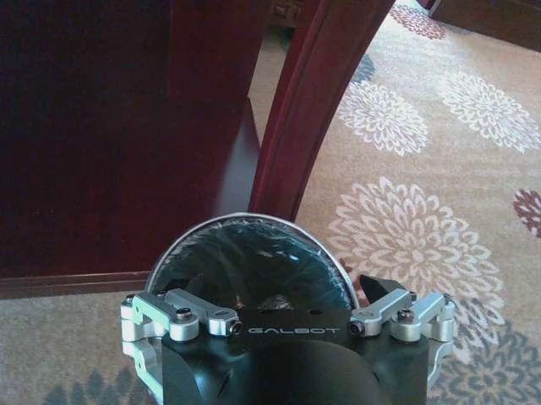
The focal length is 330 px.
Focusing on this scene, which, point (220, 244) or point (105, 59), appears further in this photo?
point (105, 59)

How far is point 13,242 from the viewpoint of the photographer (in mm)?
496

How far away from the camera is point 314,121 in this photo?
387mm

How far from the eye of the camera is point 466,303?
72.1 cm

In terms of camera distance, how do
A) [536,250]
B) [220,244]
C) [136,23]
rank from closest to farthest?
[220,244] < [136,23] < [536,250]

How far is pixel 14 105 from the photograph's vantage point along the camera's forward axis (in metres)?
0.633

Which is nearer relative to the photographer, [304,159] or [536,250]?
[304,159]

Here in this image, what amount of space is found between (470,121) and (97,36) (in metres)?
1.191

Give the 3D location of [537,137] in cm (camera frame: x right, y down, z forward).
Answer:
(102.7, -25.2, 124.0)

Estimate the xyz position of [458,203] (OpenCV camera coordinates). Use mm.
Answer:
(529, 0, 901)

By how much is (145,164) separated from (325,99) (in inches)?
15.83

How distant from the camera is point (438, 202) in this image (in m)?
0.884

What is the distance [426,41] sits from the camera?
148.7 centimetres

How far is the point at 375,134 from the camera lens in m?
0.985

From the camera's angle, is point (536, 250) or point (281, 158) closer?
point (281, 158)

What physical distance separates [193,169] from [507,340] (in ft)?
2.450

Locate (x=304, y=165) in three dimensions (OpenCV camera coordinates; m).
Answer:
(0.051, -0.050, 0.436)

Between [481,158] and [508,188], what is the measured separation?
0.409 feet

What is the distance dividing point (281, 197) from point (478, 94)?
126.3cm

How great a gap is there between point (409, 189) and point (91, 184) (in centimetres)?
75.5

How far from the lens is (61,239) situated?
0.515 metres

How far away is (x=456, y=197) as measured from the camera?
912 millimetres

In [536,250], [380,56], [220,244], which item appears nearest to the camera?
[220,244]
